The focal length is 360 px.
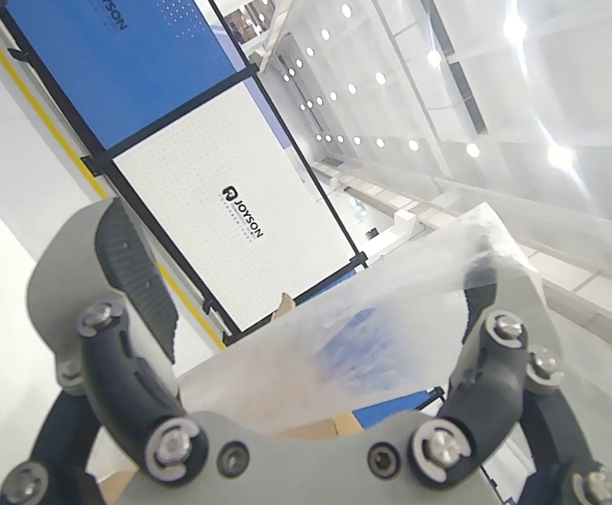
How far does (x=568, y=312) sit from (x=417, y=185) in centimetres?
615.6

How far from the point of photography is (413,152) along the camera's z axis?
12.169 metres

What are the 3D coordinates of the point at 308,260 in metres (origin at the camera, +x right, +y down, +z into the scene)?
(0.020, 0.053, 2.550)

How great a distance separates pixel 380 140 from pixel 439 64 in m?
4.582

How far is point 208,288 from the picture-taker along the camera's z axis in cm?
251.1

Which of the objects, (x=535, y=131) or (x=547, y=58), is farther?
(x=535, y=131)

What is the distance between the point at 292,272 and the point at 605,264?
9.369 metres

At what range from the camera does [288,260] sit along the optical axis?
8.295ft

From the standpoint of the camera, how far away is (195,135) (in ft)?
7.037

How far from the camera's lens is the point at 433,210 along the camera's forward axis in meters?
12.181

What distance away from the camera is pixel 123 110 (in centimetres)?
202.6

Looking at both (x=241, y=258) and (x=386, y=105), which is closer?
(x=241, y=258)

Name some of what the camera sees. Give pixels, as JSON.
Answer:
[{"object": "clear plastic bag", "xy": [375, 321]}]

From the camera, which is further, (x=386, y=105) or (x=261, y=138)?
(x=386, y=105)

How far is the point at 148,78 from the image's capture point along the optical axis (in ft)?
6.507

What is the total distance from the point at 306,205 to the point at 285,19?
12837 mm

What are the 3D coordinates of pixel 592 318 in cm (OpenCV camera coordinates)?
(673.2, 159.9, 834.6)

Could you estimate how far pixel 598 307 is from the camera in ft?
25.790
